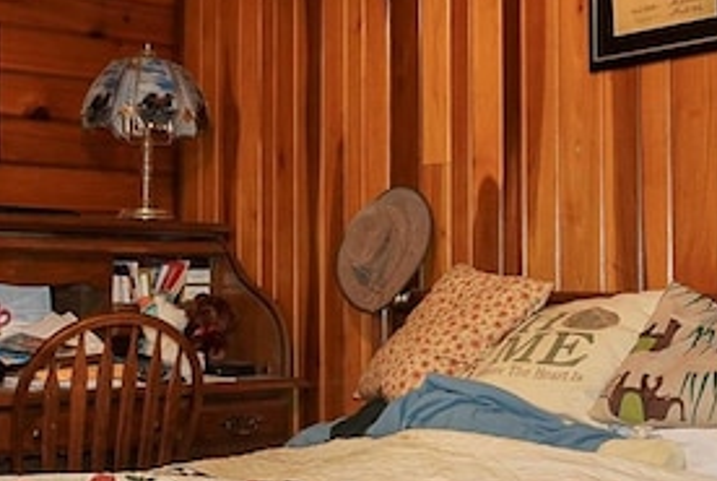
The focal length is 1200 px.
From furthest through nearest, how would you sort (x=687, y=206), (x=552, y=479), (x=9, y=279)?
(x=9, y=279) > (x=687, y=206) > (x=552, y=479)

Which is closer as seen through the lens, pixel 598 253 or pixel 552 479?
pixel 552 479

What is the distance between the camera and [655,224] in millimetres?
2634

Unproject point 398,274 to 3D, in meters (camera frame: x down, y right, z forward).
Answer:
(0.09, 0.10, 3.09)

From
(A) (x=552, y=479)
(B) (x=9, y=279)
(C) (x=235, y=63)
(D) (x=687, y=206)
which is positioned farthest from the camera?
(C) (x=235, y=63)

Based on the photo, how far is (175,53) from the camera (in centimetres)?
402

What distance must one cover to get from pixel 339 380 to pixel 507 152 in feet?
2.78

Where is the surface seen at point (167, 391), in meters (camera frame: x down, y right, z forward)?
(0.36, -0.46, 2.83)

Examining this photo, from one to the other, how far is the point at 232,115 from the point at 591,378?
1.84m

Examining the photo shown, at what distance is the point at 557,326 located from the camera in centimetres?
244

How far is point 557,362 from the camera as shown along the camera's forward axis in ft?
7.68

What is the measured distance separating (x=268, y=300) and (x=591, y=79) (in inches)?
47.2

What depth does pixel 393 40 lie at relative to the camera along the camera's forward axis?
128 inches

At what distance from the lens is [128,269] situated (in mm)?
3457

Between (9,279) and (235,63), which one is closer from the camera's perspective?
(9,279)

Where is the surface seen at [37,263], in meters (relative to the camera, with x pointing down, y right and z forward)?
(0.06, -0.87, 3.17)

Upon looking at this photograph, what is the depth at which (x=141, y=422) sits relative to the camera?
280cm

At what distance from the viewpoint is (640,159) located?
2.67 meters

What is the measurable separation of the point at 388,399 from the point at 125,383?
1.93 ft

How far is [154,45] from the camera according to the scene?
3972mm

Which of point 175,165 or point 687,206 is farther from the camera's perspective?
point 175,165

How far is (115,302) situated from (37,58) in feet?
2.81

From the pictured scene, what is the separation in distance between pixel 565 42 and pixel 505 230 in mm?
462
